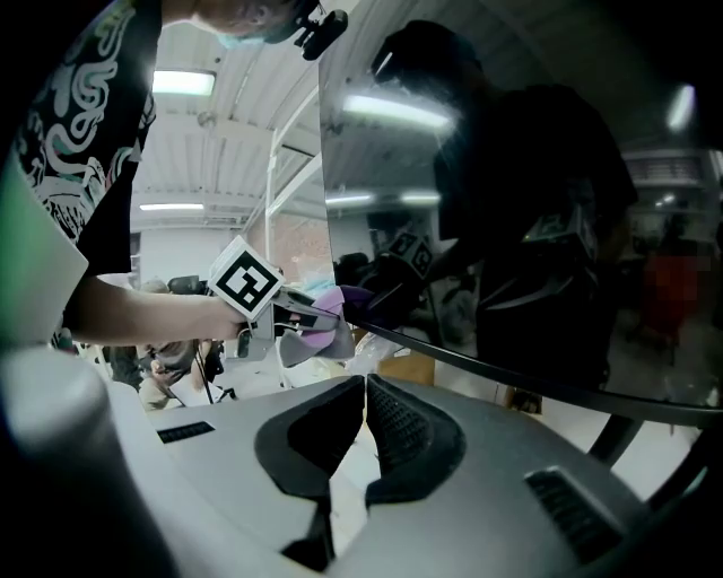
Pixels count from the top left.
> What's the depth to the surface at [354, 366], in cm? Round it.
38 cm
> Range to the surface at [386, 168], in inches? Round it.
6 in
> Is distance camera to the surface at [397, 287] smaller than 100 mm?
no
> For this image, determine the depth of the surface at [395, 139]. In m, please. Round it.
0.14 m
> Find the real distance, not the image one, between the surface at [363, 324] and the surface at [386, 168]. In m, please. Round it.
0.21 m
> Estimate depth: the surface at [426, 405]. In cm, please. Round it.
6 cm
